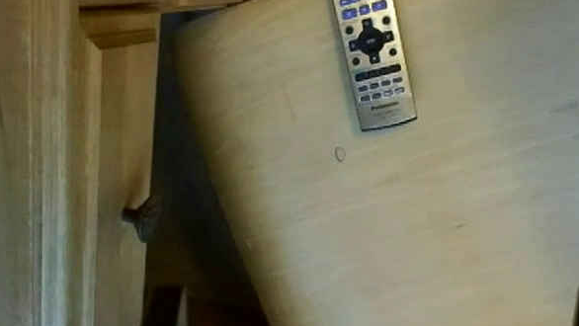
1. Give me the depth of the grey remote control near 369,33. In centimetres, please. Round it.
65 centimeters
2. Depth order question: does the point at 195,183 come after the point at 0,279 going away from the camera?
yes
3. camera distance: the point at 469,138 less than the point at 89,170?
no
4. The grey remote control near 369,33 is how far from the point at 83,203, in centimetres? Round it.
34 centimeters
5. I need the actual distance from the point at 89,170 to the point at 195,183, not the on-screen one. In centimetres, please. Round it.
72 centimeters
6. Depth comparison between the point at 483,224 and the point at 83,203: which is farther?
the point at 483,224
